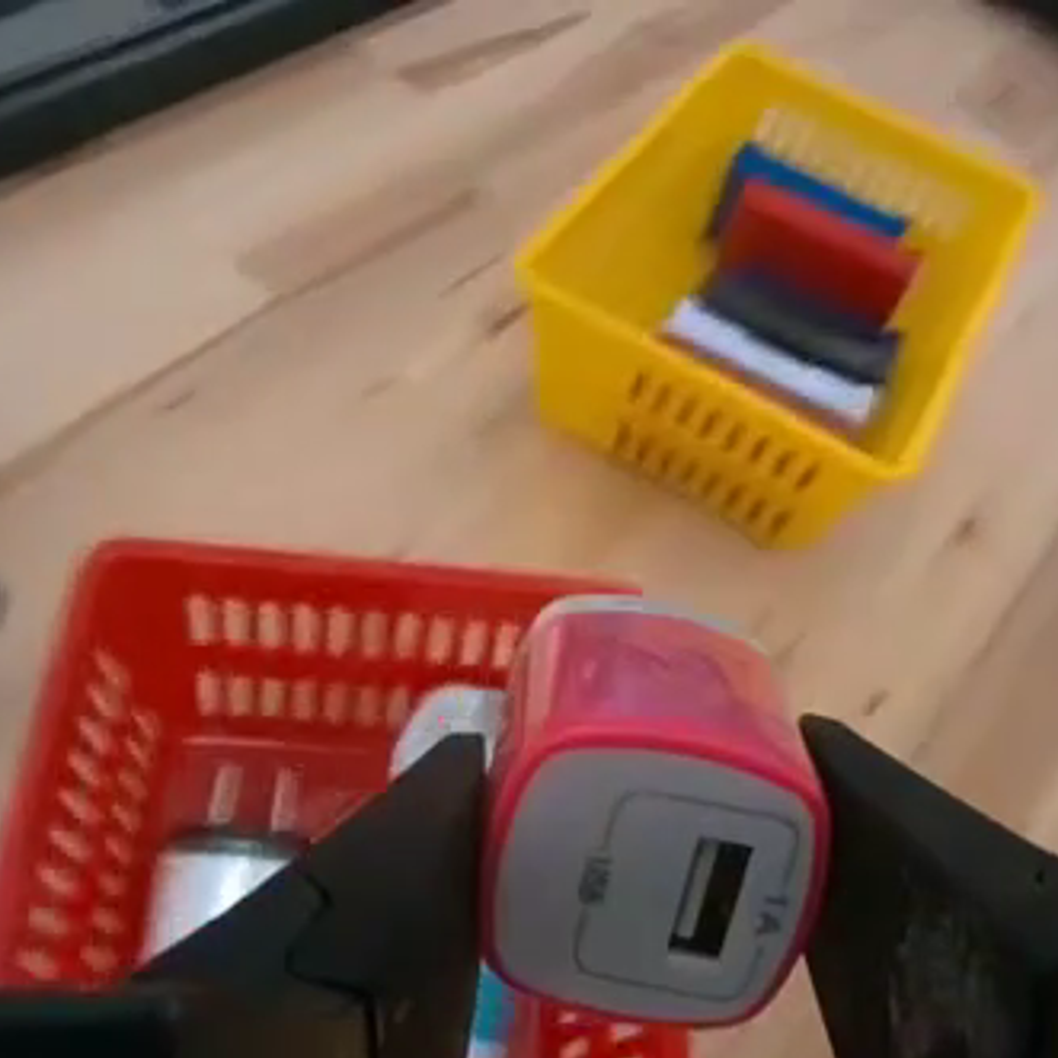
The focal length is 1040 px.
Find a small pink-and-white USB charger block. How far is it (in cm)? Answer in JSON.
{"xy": [634, 692], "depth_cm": 9.0}
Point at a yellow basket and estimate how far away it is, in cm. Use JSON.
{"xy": [778, 273], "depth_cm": 33.8}
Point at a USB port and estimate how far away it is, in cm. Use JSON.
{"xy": [685, 912], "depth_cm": 8.7}
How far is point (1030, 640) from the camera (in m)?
0.30
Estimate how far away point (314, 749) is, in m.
0.24
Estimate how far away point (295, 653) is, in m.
0.22
